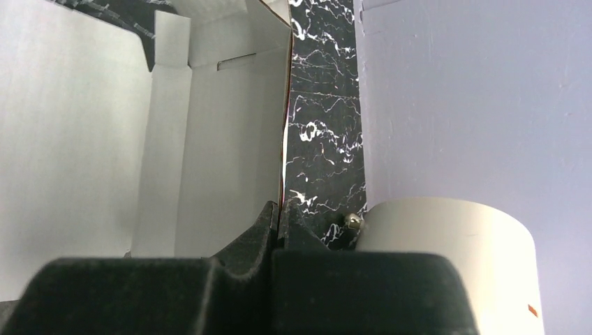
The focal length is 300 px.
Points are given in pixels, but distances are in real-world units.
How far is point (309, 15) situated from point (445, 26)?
227 mm

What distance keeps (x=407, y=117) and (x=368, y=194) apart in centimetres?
15.9

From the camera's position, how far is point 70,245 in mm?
166

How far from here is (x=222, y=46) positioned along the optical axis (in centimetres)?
17.1

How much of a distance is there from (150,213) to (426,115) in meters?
0.46

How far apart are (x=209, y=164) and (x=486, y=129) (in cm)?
45.4

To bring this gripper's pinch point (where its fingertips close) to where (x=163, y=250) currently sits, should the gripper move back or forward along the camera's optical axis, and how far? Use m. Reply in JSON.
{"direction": "forward", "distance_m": 0.028}

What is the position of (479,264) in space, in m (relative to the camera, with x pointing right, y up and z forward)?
(0.199, -0.101, 0.325)

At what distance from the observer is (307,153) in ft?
1.31

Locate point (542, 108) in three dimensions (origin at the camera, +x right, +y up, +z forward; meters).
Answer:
(0.345, 0.087, 0.421)

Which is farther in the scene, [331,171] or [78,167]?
[331,171]

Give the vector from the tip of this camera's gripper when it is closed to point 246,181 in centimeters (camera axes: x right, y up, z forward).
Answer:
(-1.8, 1.2, 0.4)

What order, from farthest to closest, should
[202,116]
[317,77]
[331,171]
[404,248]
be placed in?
[331,171] > [317,77] > [404,248] > [202,116]

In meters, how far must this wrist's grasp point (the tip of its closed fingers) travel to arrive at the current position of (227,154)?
0.04

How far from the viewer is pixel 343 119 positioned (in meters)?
0.49

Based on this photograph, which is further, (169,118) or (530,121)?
(530,121)

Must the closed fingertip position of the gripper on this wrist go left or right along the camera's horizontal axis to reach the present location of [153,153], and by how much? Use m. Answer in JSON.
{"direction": "left", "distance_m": 0.080}

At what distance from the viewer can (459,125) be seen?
0.48 meters

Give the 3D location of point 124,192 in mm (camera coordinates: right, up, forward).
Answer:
(-102, -13, 178)

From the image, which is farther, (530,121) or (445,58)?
(445,58)

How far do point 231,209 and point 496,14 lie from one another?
494mm

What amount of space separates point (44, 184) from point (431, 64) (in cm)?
51.8

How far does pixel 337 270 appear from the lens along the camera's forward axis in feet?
0.11

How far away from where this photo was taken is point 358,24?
1.759ft

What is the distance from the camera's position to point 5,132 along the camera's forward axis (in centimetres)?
15.7

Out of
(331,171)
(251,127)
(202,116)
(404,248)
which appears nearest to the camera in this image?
(251,127)

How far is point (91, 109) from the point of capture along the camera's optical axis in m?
0.17
